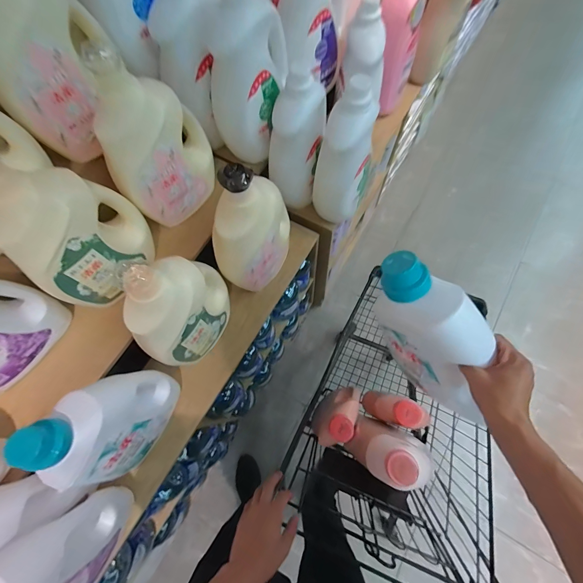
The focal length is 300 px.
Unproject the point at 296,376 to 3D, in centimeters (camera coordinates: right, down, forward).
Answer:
(2.2, 40.1, 143.9)

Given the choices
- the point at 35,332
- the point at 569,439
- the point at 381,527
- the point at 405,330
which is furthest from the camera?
the point at 569,439

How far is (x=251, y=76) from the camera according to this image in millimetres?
661

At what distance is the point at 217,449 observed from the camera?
111.8cm

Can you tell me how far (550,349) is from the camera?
139.9 centimetres

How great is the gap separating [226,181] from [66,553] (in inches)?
26.56

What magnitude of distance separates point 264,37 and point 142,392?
0.764 metres

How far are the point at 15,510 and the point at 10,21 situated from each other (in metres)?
0.793

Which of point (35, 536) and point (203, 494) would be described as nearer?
point (35, 536)

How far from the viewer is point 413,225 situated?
1.670 meters

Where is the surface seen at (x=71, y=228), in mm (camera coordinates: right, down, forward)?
(-362, -103, 500)

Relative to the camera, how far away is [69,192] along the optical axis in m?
0.510

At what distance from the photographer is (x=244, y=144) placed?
751 millimetres

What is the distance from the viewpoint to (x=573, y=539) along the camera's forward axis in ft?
0.959

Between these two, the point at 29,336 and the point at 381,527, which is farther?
the point at 381,527

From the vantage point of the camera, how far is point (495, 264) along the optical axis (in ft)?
5.339

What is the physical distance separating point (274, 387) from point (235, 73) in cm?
118.7

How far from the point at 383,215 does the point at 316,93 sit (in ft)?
3.859

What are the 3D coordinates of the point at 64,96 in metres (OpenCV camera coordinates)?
(-0.408, -0.350, 0.547)

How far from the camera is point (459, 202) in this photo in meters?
1.887

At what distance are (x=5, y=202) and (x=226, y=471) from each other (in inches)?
50.64

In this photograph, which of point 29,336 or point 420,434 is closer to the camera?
point 29,336

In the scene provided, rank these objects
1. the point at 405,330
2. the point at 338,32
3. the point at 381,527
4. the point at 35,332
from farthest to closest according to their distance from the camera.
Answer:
the point at 381,527, the point at 338,32, the point at 35,332, the point at 405,330
